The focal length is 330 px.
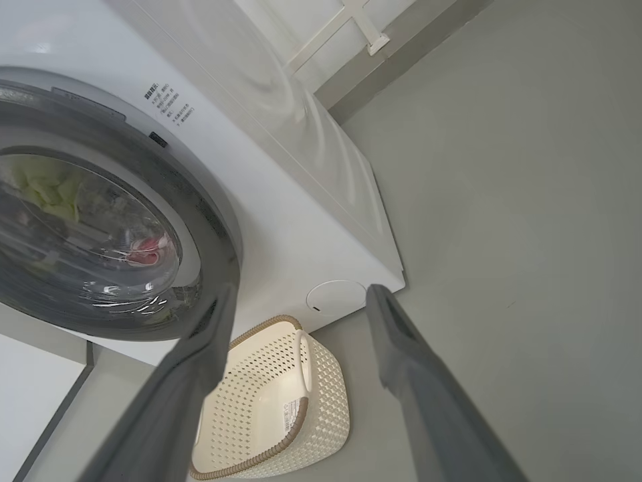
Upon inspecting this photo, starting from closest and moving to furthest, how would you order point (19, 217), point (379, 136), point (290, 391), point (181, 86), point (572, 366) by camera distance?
point (181, 86)
point (572, 366)
point (19, 217)
point (290, 391)
point (379, 136)

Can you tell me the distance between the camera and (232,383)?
2.142 ft

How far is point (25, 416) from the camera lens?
4.816 feet

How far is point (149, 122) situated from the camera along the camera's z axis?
33.7cm

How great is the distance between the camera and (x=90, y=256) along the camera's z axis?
1.827ft

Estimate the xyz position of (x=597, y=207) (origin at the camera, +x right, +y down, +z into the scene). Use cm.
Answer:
(36.2, -4.4, 45.3)

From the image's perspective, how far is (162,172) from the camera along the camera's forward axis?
329 mm

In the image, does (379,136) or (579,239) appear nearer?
(579,239)

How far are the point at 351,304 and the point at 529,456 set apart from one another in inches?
12.20

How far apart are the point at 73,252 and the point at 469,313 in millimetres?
659

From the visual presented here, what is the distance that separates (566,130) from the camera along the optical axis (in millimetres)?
548

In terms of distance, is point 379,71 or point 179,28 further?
point 379,71

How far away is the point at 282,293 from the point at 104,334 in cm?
33.9

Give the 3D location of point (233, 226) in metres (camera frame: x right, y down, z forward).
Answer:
(-0.113, -0.019, 0.412)

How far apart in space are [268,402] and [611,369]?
54.3 centimetres

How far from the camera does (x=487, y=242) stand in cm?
53.3

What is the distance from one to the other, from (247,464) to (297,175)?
0.372 metres

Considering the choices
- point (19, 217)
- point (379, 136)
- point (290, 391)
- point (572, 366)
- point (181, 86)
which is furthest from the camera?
point (379, 136)

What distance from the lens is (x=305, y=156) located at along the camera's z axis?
1.554 ft

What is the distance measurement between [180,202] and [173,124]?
0.279 ft

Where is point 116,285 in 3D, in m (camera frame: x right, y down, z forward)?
(-0.364, 0.079, 0.549)

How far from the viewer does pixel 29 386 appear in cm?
144.5

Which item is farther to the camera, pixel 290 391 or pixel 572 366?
pixel 290 391
